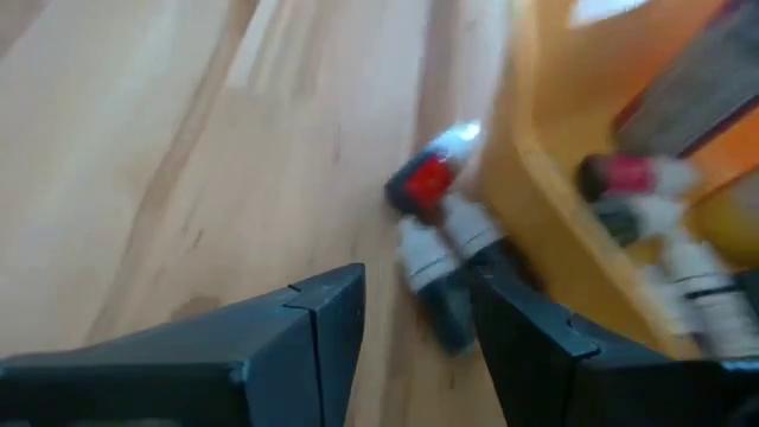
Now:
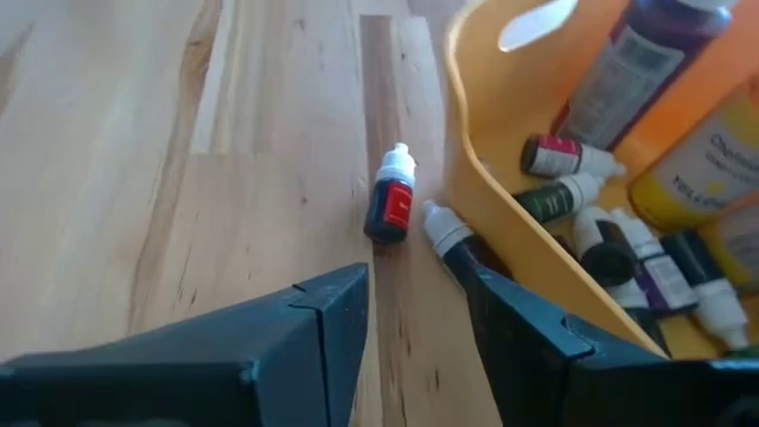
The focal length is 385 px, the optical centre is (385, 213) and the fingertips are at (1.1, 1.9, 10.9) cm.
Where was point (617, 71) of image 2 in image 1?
[711, 63]
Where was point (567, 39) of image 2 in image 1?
[655, 16]
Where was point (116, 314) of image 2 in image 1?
[112, 245]
